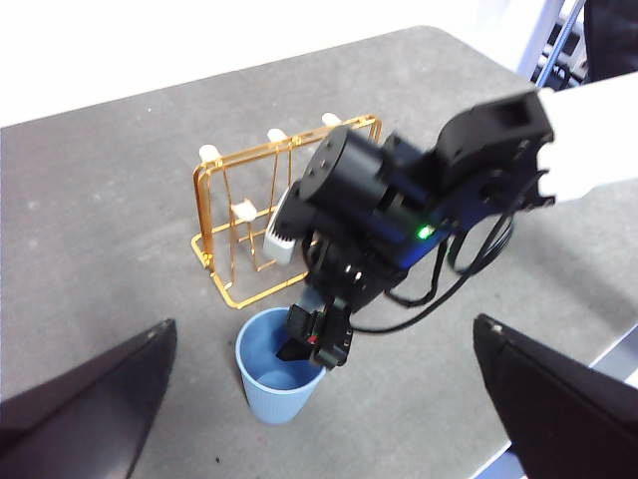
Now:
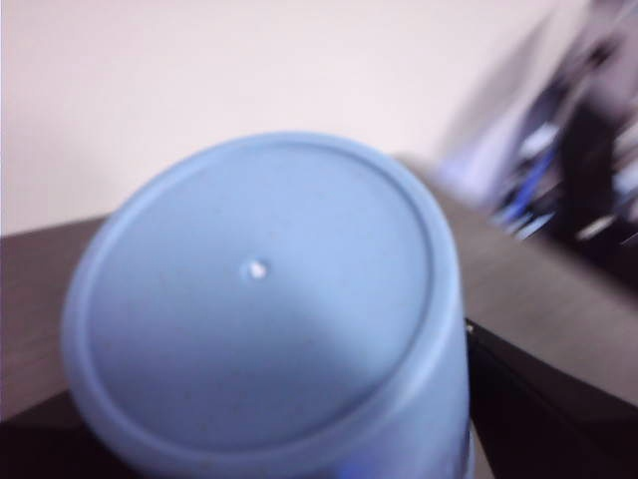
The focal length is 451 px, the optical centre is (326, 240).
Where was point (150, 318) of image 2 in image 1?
out of view
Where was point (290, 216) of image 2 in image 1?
out of view
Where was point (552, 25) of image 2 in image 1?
out of view
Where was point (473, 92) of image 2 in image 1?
out of view
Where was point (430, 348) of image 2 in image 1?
out of view
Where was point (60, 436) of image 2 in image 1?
on the gripper
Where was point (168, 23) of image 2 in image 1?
out of view
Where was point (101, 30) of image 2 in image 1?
out of view
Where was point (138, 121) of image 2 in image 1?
out of view
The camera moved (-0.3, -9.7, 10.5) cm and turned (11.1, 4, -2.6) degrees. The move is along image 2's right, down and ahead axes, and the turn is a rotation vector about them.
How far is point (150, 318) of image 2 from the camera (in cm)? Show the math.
Match in image 1: out of view, so can't triangulate
Estimated depth ~ 7.0 cm
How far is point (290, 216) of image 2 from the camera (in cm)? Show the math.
Match in image 1: out of view, so can't triangulate
Estimated depth ~ 7.8 cm
